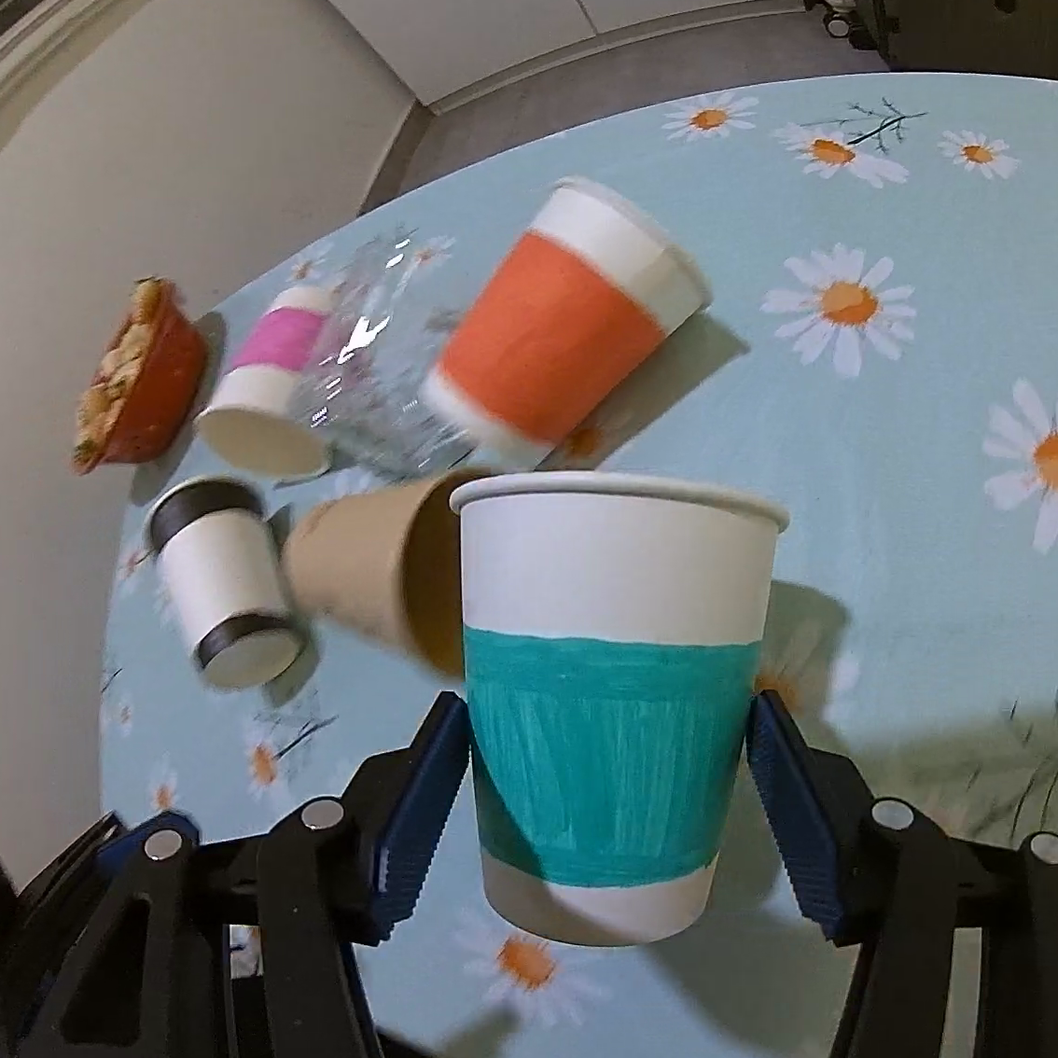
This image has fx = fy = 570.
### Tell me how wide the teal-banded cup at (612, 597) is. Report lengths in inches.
2.1 inches wide.

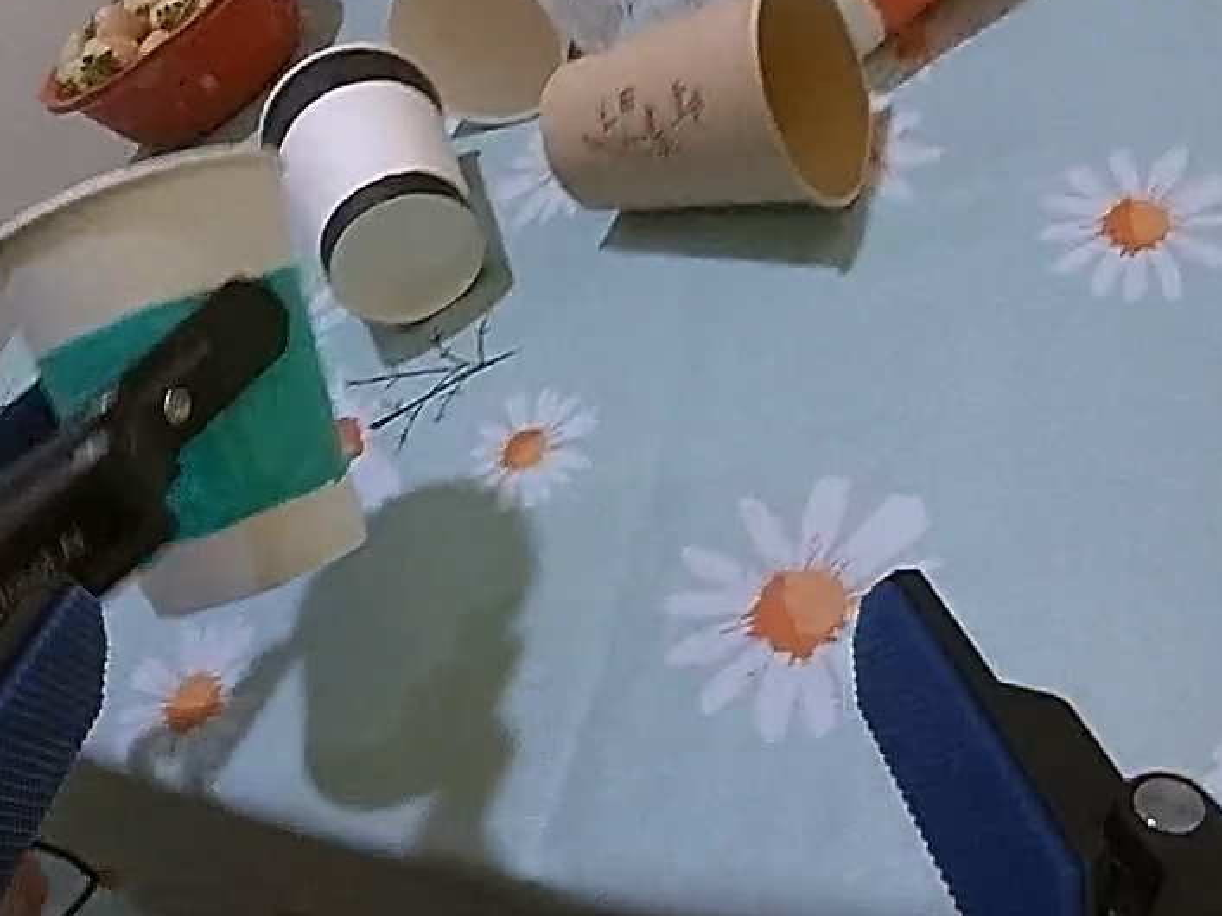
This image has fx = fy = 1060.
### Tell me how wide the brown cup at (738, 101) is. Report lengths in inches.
2.3 inches wide.

